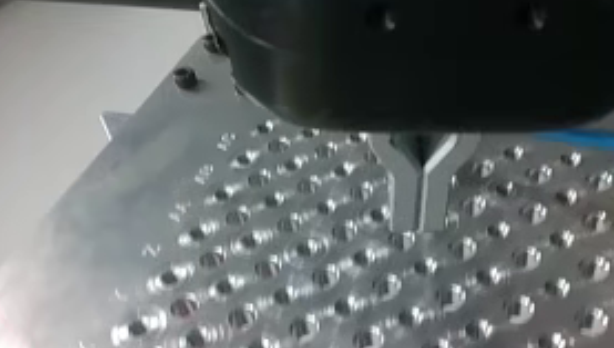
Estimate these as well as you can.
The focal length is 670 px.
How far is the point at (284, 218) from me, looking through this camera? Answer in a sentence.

That's 23.6 cm.

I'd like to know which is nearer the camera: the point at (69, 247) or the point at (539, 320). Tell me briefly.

Going with the point at (539, 320).

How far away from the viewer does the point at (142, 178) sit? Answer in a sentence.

The camera is 26.5 cm from the point at (142, 178).

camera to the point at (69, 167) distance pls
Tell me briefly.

142.6 cm, roughly.

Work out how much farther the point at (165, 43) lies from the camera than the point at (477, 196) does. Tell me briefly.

147.4 cm more distance.

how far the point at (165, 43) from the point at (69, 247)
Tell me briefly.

Around 152.6 cm.

